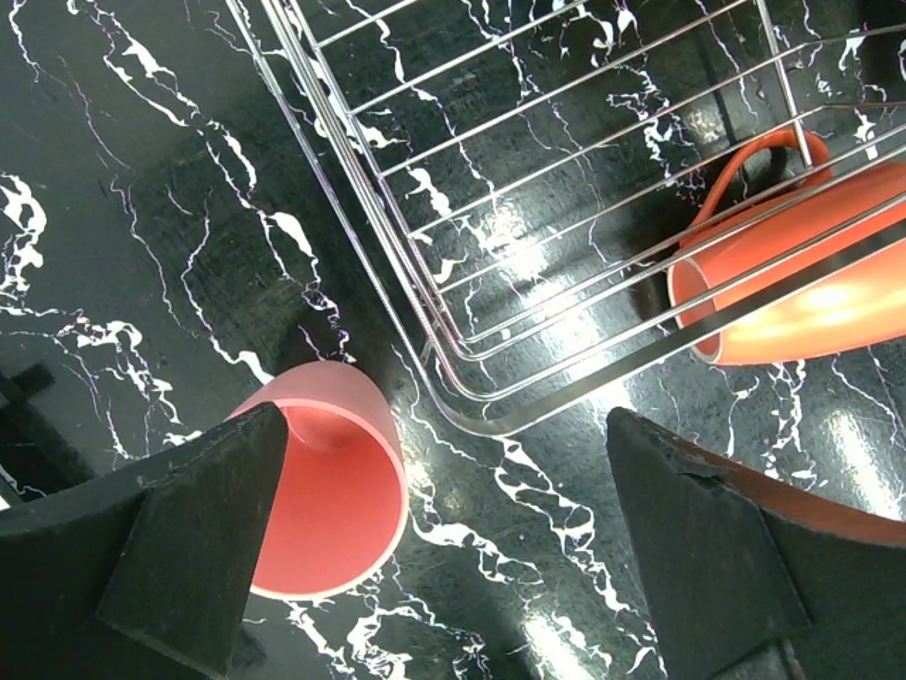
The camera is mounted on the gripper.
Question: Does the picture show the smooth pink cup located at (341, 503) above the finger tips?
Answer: No

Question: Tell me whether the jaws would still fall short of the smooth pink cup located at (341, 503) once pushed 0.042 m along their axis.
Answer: No

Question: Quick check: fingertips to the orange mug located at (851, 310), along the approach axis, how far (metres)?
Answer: 0.084 m

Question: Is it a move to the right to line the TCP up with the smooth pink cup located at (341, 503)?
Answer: No

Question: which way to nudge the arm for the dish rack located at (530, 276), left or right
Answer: Right

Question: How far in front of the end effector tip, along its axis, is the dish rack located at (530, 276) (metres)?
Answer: 0.136 m

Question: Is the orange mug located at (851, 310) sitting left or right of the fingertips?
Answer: Right

